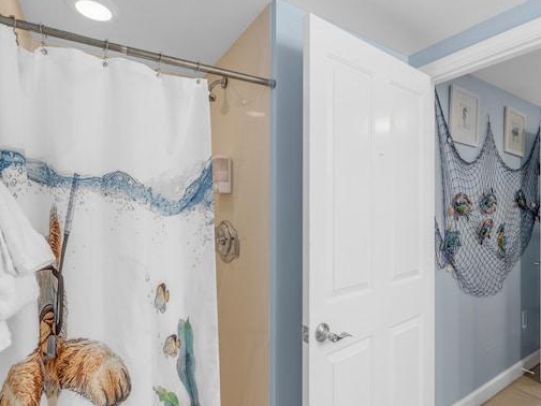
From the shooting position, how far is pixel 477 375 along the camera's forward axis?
7.48ft

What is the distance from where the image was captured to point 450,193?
205cm

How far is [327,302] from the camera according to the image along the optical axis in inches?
46.1

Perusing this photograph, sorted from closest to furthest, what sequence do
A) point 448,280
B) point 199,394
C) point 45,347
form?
point 45,347, point 199,394, point 448,280

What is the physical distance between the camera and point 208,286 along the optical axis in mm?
1181

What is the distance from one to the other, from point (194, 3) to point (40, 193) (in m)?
1.02

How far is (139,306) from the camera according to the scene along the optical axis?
1.02 metres

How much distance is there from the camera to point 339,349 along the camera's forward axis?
3.97 ft

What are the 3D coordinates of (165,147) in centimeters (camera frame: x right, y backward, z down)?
(-38, -114, -20)

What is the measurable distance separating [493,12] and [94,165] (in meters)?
1.82

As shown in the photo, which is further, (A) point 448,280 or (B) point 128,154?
(A) point 448,280

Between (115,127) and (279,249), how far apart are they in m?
0.78

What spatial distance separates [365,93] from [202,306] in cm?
109

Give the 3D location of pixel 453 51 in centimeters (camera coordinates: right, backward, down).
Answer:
(96, -164, -79)

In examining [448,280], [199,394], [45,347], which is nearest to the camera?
[45,347]

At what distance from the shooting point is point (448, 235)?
2.03 meters

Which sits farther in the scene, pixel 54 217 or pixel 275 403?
pixel 275 403

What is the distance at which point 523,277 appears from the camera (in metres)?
2.84

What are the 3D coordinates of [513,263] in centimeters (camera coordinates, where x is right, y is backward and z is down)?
(210, -266, 52)

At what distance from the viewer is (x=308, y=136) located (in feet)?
3.69

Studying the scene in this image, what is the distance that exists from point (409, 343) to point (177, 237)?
1236 millimetres

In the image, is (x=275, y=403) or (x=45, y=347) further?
(x=275, y=403)

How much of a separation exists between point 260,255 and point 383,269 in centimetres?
56
